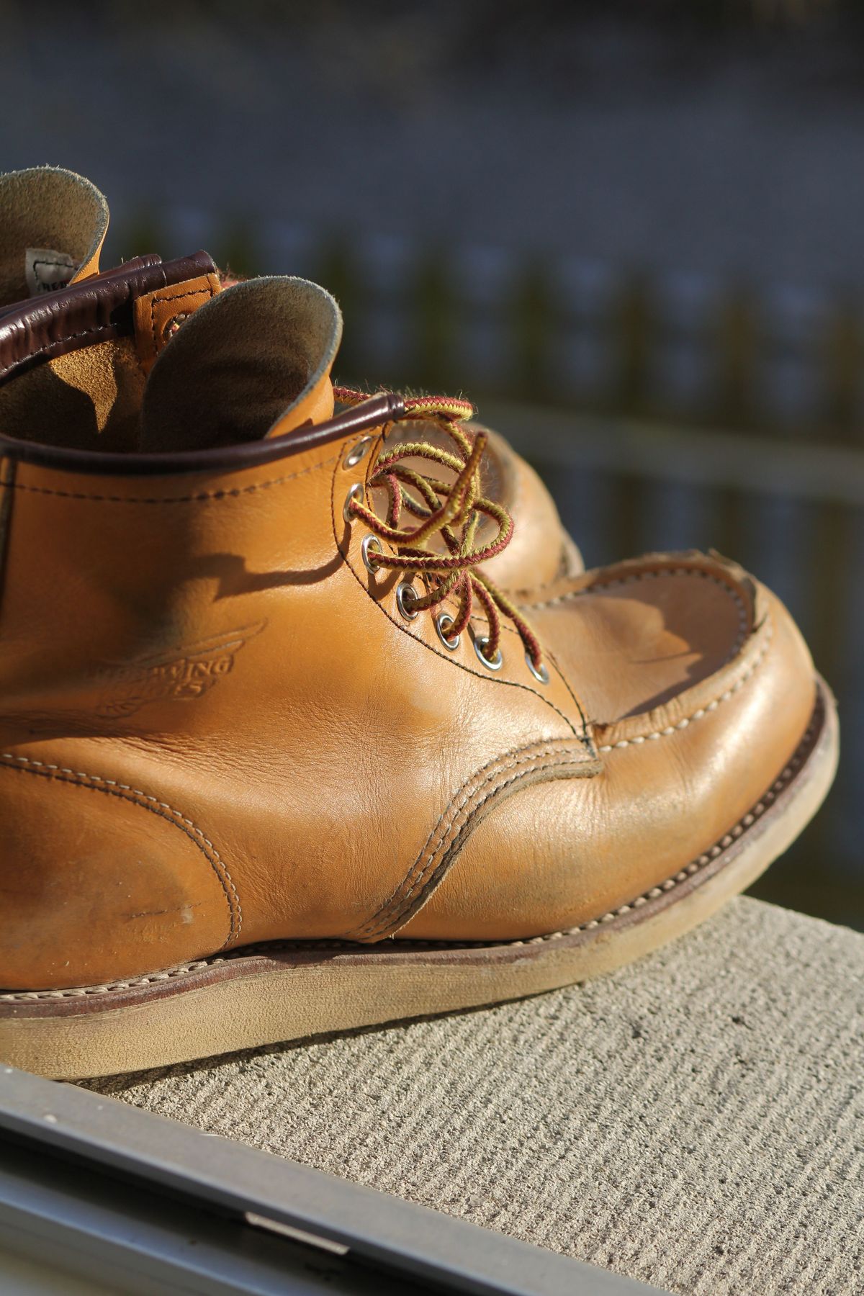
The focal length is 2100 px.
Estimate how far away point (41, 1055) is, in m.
0.556
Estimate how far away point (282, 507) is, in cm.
53.1
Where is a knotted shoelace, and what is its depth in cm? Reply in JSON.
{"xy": [444, 523], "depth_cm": 58.2}
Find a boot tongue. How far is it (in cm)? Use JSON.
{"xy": [244, 367], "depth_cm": 55.6}
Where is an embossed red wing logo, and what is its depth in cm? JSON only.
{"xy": [170, 673], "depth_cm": 53.8}
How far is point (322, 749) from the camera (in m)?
0.567
